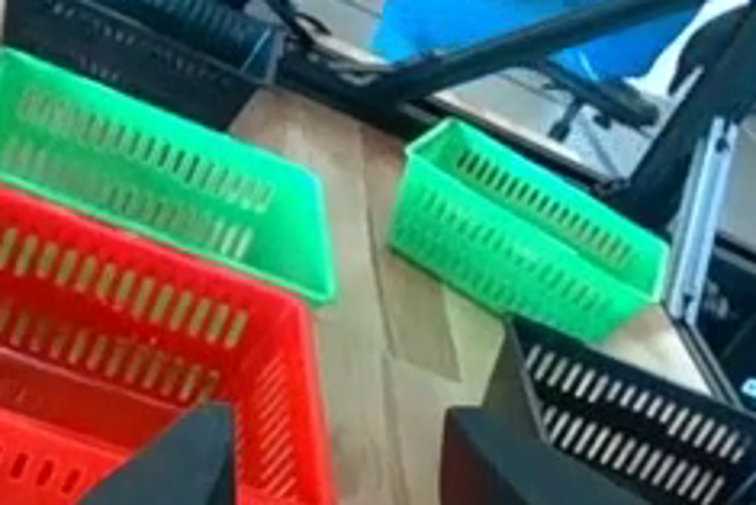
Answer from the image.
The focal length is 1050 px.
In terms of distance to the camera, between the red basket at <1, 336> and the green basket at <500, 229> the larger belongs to the green basket.
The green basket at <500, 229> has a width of 14.1 cm.
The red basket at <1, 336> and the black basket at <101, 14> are 25.6 cm apart.
